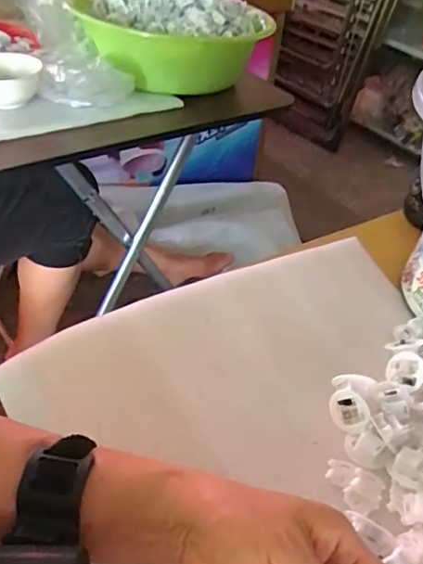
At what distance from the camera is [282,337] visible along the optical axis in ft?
1.50

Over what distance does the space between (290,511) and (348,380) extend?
0.471ft

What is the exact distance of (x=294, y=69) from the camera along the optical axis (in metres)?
2.30

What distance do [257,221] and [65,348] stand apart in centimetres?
127.6

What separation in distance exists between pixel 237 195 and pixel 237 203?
1.78 inches

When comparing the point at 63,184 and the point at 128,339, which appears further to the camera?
the point at 63,184

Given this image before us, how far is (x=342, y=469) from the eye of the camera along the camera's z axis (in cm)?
35.4

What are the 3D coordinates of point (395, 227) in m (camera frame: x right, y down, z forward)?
(0.220, -0.063, 0.636)

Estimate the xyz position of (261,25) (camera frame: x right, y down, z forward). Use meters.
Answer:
(0.081, -0.417, 0.902)

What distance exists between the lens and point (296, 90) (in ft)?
7.50

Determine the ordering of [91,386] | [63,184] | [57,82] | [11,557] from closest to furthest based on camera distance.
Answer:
1. [11,557]
2. [91,386]
3. [57,82]
4. [63,184]

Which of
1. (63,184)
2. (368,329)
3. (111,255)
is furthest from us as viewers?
(111,255)

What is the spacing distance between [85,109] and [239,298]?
516 mm

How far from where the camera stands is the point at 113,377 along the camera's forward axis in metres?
0.40

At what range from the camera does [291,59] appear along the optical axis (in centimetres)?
228.2

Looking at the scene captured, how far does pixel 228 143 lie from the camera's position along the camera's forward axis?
1.68 metres

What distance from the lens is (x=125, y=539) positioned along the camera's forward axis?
28.6 cm

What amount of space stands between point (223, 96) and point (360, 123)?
64.21 inches

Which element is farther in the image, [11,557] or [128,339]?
[128,339]

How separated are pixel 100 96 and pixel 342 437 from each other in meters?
0.64

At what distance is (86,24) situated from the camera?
850mm

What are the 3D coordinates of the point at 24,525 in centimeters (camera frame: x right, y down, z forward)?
(-10.2, 13.3, 27.5)

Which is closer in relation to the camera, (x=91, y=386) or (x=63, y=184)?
(x=91, y=386)
